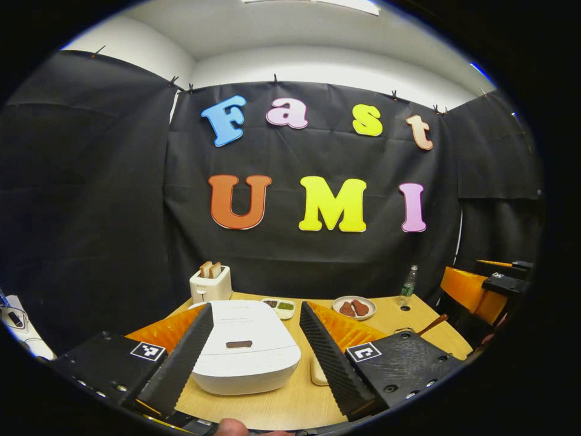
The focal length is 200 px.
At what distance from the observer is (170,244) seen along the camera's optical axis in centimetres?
85.3

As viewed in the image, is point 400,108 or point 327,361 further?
point 400,108

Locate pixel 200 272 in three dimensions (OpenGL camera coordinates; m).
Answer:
(-0.336, -0.235, -0.645)

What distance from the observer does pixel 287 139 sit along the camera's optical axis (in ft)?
2.968

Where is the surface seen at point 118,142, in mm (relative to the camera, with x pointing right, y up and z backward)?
(-730, 393, -528)

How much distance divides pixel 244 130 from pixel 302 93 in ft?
1.440

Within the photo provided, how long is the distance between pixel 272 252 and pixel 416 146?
1030 mm

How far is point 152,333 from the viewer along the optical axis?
6.8 centimetres

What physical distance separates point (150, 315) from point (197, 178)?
2.830ft

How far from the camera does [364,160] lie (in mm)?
906

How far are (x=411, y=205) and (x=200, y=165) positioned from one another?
3.650 ft

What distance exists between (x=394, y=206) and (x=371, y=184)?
17.6 cm

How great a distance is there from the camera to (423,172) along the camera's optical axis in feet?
2.773

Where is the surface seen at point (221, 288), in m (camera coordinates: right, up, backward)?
(-0.245, -0.294, -0.628)

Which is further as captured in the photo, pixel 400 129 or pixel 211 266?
pixel 400 129

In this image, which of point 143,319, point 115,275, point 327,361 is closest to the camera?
point 327,361

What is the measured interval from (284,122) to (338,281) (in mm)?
963

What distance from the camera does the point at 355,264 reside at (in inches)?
35.89

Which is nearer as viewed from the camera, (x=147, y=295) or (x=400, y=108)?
(x=147, y=295)

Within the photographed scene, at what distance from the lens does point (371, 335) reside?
8.4 cm

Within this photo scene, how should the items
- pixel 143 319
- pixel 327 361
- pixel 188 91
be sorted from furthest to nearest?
1. pixel 188 91
2. pixel 143 319
3. pixel 327 361

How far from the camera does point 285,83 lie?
2.918 ft

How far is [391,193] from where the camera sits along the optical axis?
896mm
